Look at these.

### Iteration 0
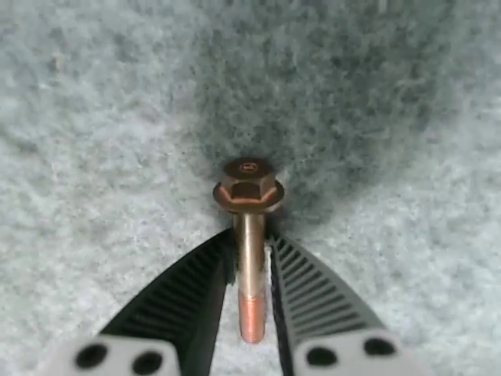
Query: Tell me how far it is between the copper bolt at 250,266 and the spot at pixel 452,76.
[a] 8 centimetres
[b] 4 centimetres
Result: [a]
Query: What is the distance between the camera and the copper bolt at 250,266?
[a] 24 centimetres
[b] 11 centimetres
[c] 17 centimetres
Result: [b]

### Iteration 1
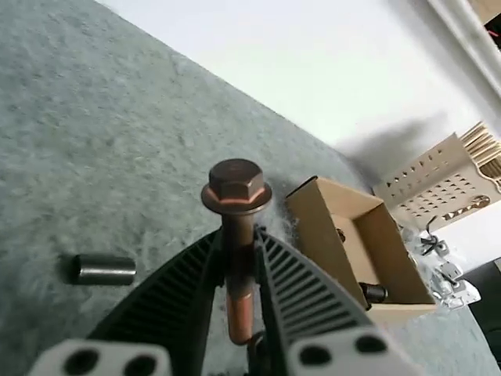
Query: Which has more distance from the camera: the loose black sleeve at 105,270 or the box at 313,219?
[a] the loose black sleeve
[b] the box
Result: [b]
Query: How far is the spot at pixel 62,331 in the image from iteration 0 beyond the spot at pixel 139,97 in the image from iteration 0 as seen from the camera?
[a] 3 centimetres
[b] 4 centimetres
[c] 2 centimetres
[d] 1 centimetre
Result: [b]
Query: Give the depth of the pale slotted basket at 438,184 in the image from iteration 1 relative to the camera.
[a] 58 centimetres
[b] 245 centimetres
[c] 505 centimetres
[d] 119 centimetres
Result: [a]

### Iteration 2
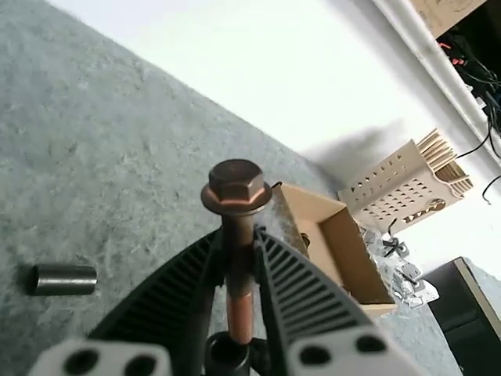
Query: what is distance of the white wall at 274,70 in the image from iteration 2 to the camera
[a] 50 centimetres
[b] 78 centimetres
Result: [a]
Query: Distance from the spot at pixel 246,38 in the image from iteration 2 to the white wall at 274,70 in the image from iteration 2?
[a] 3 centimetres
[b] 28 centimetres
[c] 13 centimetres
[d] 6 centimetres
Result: [d]

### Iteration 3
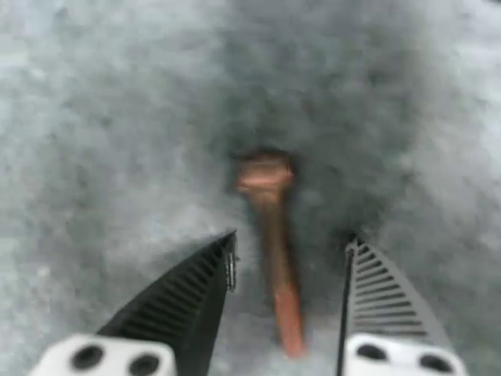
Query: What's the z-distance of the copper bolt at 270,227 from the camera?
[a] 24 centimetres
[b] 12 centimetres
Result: [b]
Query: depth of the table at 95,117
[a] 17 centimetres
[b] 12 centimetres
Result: [b]
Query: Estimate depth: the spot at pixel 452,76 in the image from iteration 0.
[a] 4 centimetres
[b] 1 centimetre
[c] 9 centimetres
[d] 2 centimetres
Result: [c]
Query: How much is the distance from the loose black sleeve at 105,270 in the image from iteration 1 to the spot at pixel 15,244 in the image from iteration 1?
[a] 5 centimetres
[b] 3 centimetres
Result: [a]
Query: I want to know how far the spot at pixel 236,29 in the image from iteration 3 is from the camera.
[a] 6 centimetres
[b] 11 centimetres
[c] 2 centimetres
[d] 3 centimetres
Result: [b]
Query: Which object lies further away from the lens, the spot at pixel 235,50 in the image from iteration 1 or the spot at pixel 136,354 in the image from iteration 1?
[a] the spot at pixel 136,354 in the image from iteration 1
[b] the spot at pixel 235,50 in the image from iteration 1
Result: [b]
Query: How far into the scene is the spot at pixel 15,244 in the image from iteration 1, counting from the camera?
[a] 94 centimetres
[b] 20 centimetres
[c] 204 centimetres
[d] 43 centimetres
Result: [b]
